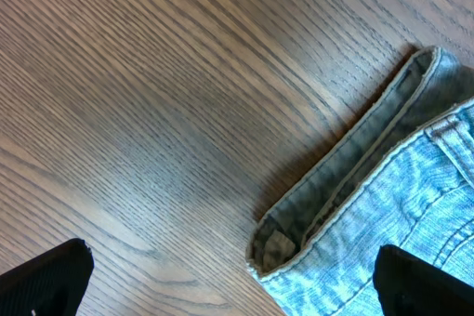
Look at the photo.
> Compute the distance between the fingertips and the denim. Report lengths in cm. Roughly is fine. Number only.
10
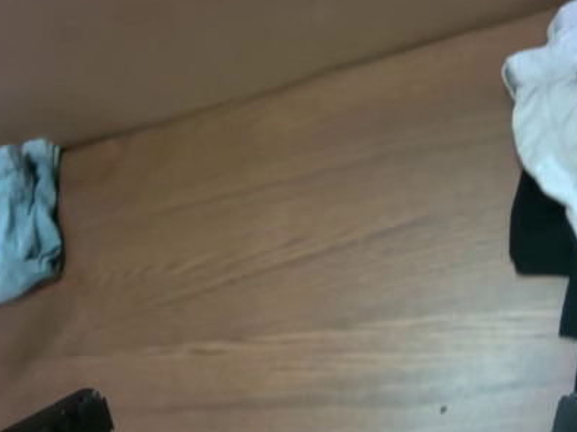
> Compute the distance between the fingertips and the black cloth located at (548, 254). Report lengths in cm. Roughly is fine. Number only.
45
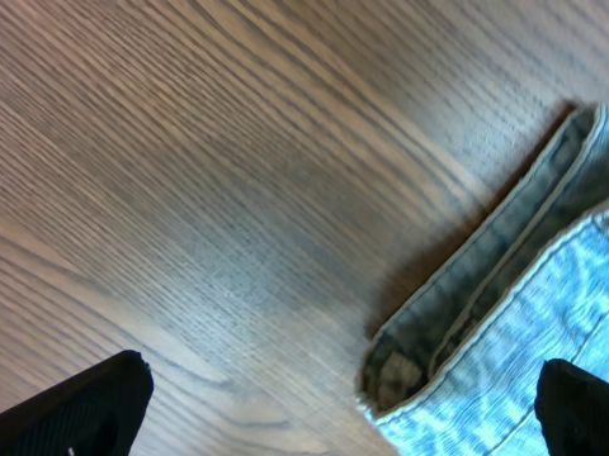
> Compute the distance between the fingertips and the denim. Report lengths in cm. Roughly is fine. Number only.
10
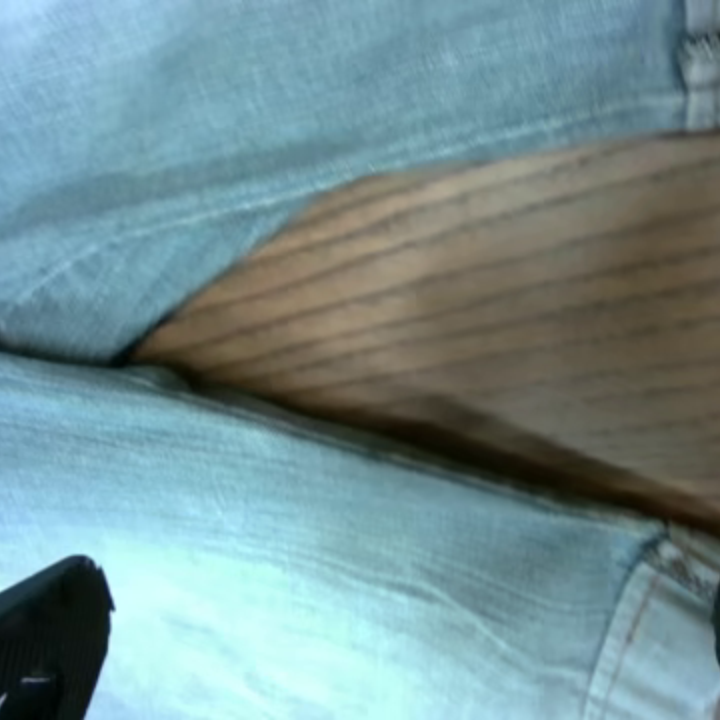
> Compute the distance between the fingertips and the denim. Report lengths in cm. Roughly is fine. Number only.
20
